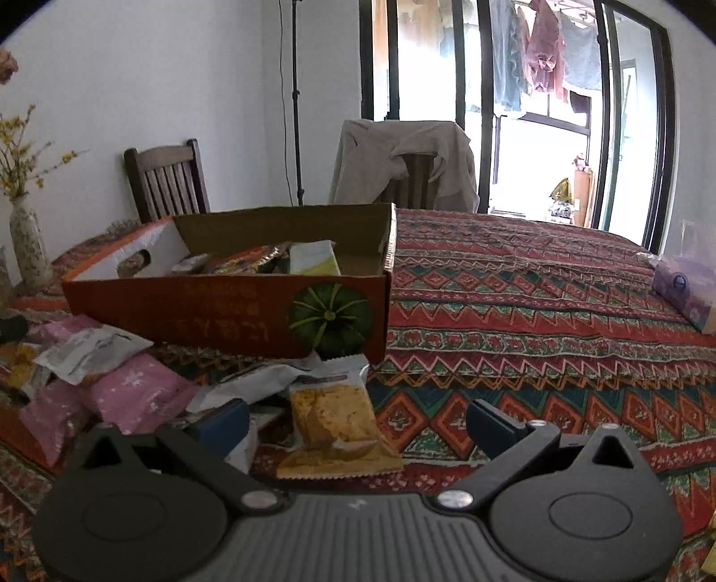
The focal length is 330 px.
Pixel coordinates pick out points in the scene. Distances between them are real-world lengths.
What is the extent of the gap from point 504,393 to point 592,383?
0.080 m

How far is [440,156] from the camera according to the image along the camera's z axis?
1029mm

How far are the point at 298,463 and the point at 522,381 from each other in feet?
0.530

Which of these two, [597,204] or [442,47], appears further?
[597,204]

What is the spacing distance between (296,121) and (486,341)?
1675 mm

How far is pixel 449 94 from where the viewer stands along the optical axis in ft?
5.317

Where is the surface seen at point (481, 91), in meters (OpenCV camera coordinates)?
(0.730, -1.384, 1.530)

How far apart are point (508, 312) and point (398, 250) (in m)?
0.195

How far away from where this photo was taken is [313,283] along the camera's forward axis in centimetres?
20.6

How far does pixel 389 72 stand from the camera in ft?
5.040

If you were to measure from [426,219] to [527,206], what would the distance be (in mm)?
3252

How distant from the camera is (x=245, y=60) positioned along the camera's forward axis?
50.86 inches

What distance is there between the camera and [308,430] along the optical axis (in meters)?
0.158

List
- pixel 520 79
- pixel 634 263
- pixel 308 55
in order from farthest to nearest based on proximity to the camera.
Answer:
pixel 520 79 → pixel 308 55 → pixel 634 263

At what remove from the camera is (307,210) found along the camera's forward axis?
39.9 cm

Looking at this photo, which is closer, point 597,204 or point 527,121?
point 597,204

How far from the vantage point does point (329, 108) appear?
1.619m

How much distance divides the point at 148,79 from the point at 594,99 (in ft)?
12.135

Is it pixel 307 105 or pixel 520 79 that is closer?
pixel 307 105

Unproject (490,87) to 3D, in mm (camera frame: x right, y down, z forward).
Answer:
(788, -1414, 1501)

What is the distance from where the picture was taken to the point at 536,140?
2.754 meters

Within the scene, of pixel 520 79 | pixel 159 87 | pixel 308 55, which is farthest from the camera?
pixel 520 79

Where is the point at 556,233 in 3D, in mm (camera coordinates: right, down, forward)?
(390, -178, 558)
